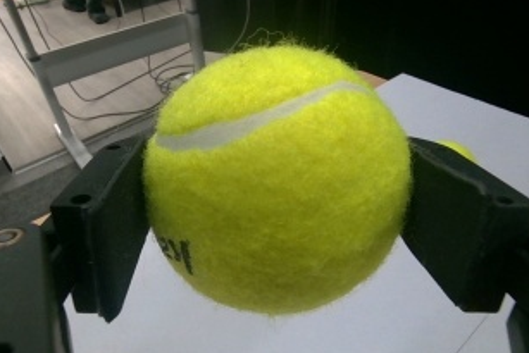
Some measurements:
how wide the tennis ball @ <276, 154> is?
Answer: 6.8 cm
